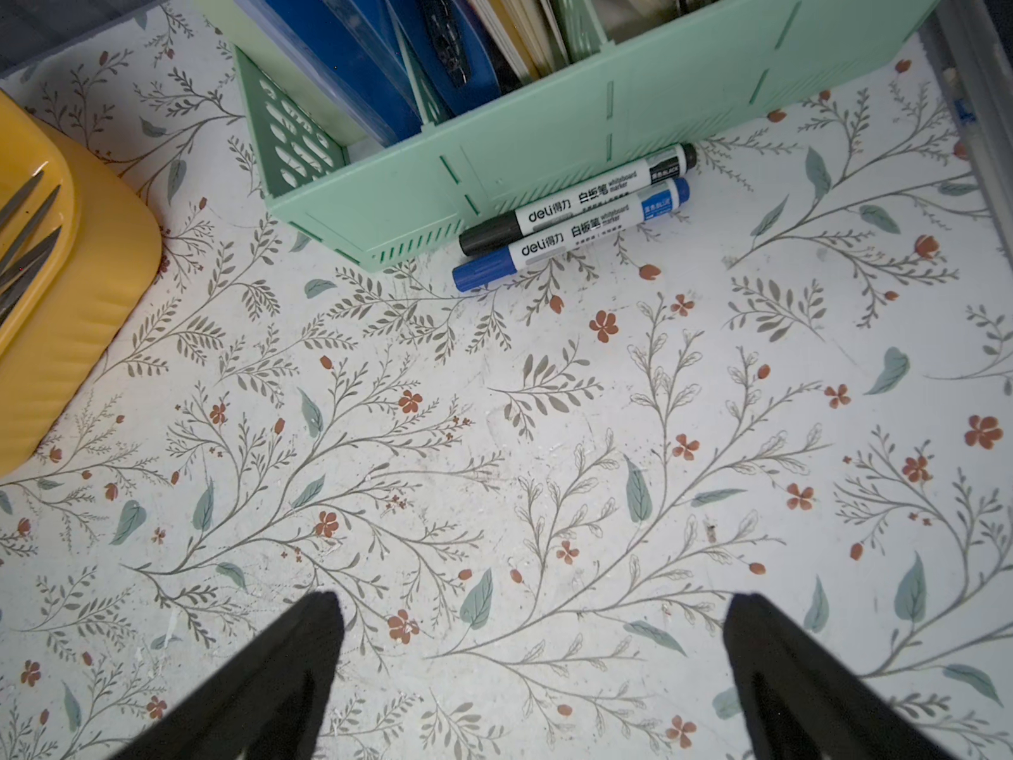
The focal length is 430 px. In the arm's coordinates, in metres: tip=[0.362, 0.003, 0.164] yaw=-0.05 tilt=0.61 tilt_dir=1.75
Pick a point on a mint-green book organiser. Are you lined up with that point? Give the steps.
Mint-green book organiser: at (663, 88)
Going straight down, the gripper lands at: (581, 502)
Error right in the image ≈ 0.045 m
Error up in the image ≈ 0.188 m
Image right, in the arm's axes = (cos(yaw), sin(yaw)) = (cos(-0.05), sin(-0.05)) = (0.999, -0.050)
Image up, in the arm's axes = (-sin(yaw), cos(yaw)) = (0.050, 0.999)
Move = error right × image right + error up × image up = 0.045 × (0.999, -0.050) + 0.188 × (0.050, 0.999) = (0.054, 0.186) m
New position = tip + move = (0.362, 0.003) + (0.054, 0.186) = (0.416, 0.189) m
Length of the move = √(0.054² + 0.186²) = 0.194 m
Lined up (within 0.02 m)? 0.194 ≥ 0.02, so no
